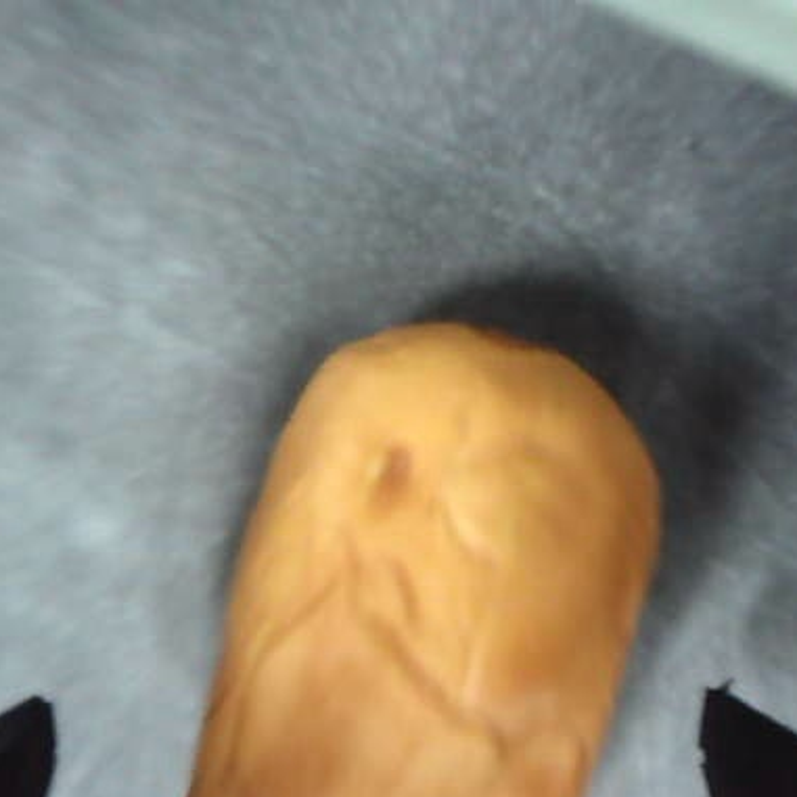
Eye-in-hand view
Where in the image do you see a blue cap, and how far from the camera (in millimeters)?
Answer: This photo doesn't show any blue cap.
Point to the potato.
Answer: (421, 691)
